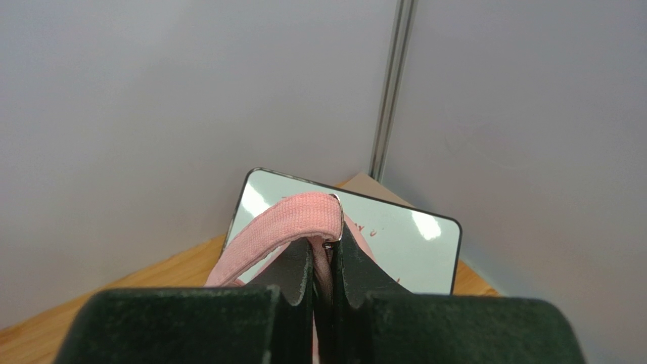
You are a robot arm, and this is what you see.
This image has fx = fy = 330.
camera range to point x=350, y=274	8.5 centimetres
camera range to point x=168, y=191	62.3 centimetres
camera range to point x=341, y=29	63.6 centimetres
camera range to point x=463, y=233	77.7 centimetres
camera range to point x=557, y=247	59.8 centimetres
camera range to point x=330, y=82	69.8 centimetres
